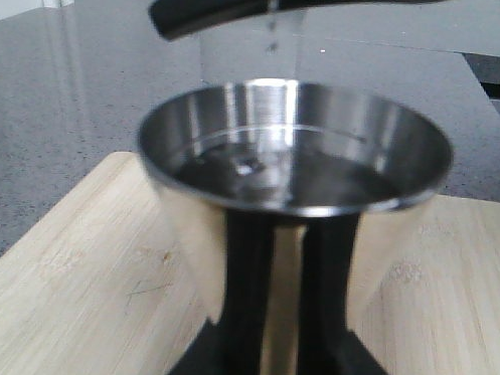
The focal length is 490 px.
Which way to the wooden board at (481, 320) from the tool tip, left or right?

My answer: right.

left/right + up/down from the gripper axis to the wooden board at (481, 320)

Move 3.6 inches to the right and 2.1 inches down.

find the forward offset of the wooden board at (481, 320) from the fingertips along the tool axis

Approx. 3.6 inches.

